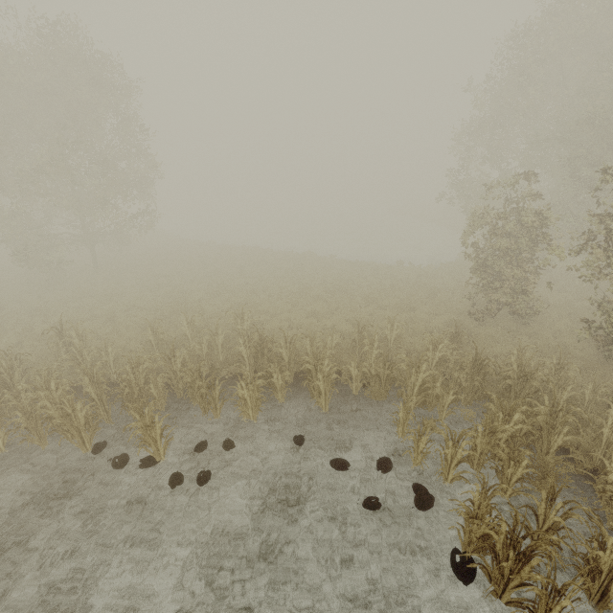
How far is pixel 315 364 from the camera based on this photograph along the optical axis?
27.9 ft

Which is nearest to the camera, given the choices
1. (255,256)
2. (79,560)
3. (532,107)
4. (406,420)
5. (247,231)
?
(79,560)

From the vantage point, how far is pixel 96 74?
17.8 meters

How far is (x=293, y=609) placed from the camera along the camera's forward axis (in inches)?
193

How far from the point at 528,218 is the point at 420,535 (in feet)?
31.2

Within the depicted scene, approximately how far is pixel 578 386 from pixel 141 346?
48.0 ft

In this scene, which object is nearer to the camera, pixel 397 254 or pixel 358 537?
pixel 358 537

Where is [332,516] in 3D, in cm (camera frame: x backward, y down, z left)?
(-619, 425, -53)

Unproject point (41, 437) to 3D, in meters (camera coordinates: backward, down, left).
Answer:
(-7.74, 3.30, 6.69)

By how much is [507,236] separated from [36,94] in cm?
2566

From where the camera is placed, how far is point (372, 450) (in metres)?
7.61

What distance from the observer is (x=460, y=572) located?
512 cm

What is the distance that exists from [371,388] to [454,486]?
3.11 m

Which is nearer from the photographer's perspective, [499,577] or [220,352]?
[499,577]

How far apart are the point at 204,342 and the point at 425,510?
7711mm

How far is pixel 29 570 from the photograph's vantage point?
5441mm

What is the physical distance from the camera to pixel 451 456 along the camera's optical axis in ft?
21.0

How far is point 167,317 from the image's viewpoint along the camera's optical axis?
590 inches

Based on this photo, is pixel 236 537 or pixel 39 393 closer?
pixel 236 537

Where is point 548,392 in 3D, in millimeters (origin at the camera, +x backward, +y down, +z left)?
(-8508, 2380, -6713)

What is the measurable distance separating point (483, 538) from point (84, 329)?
39.4 ft

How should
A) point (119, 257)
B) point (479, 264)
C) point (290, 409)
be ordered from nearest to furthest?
point (290, 409), point (479, 264), point (119, 257)
